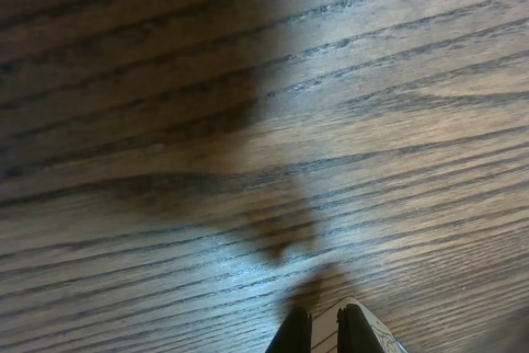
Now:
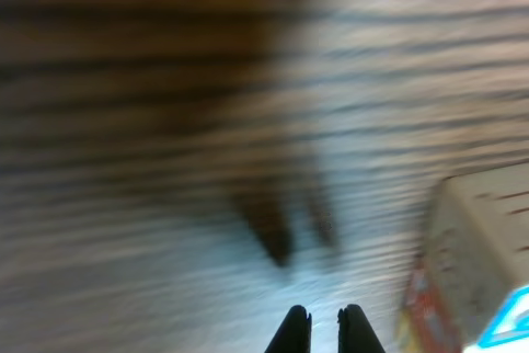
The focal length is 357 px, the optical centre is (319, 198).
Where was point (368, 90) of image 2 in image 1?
[178, 278]
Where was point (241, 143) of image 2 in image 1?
[104, 320]
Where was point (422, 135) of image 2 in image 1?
[234, 293]
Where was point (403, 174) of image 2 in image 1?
[236, 317]
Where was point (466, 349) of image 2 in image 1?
out of view
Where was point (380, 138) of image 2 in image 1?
[203, 301]
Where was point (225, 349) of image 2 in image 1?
out of view
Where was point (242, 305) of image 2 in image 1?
out of view
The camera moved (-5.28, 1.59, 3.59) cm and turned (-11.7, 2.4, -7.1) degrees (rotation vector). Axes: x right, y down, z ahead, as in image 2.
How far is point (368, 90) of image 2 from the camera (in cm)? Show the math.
Same point in image 1: (178, 278)
Lens distortion: small
Without the rotation = (178, 278) rotated by (11.7, -2.4, 7.1) degrees = (159, 186)
Shift in x = 159 - 368 = -209 px
Pixels from centre = 159 - 319 = -160 px
Depth = (focal length * move right - pixels from centre * move ahead) / shift = (357 * (-5.28) - (-160) * 3.59) / (-209) = (-1884.96 - (-574.4)) / (-209) = -1310.56 / (-209) = 6.3 cm
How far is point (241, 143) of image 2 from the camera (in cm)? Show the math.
Same point in image 1: (104, 320)
Lens distortion: small
Without the rotation = (104, 320) rotated by (11.7, -2.4, 7.1) degrees = (83, 218)
Shift in x = 83 - 241 = -158 px
Pixels from centre = 83 - 319 = -236 px
Depth = (focal length * move right - pixels from centre * move ahead) / shift = (357 * (-5.28) - (-236) * 3.59) / (-158) = (-1884.96 - (-847.24)) / (-158) = -1037.72 / (-158) = 6.6 cm
